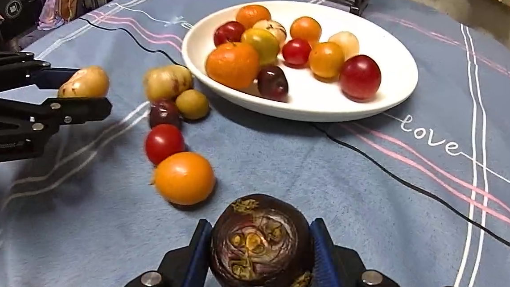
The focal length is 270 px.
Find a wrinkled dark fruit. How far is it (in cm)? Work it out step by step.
Pixel: (262, 247)
Opposite edges: (211, 246), (312, 246)
Size in pixels = 312 - 211 = 101 px
Real size: about 4.0 cm
Distance from the camera = focal length * real size / size in pixels = 270 * 4.0 / 101 = 10.7 cm
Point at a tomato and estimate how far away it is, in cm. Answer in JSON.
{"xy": [163, 142], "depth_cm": 18.5}
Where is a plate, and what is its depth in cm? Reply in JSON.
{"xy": [389, 51], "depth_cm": 28.8}
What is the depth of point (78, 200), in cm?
17.2
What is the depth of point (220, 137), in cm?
22.0
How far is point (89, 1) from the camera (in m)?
1.483
